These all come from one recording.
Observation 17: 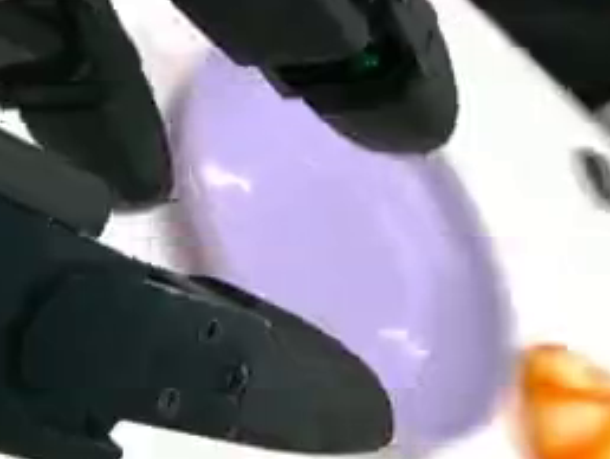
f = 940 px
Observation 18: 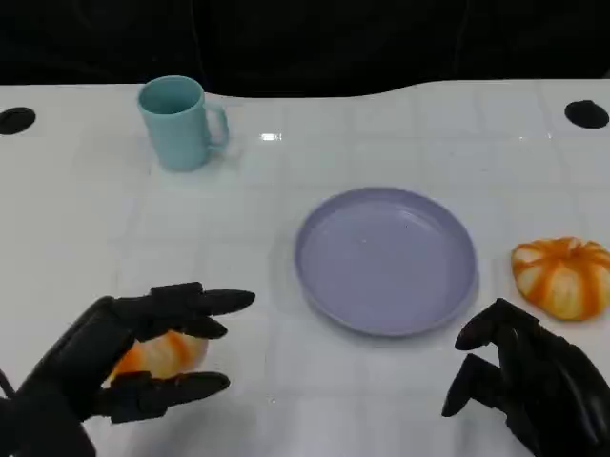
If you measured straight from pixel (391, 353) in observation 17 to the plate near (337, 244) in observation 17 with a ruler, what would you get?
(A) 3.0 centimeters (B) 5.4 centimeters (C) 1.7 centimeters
B

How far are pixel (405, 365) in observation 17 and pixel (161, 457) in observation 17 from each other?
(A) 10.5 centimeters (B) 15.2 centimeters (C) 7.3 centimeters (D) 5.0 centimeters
B

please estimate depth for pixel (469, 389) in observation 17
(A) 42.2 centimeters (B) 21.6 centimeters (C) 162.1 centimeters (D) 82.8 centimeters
A

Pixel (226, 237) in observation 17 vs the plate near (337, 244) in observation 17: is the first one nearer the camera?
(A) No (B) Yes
B

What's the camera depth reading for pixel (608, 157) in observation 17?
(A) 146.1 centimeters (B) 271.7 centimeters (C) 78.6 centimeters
C

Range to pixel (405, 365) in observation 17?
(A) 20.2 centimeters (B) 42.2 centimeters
B

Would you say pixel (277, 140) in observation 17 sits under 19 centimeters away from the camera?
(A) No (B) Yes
A

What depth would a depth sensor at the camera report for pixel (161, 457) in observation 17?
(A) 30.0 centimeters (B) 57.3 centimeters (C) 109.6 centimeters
A

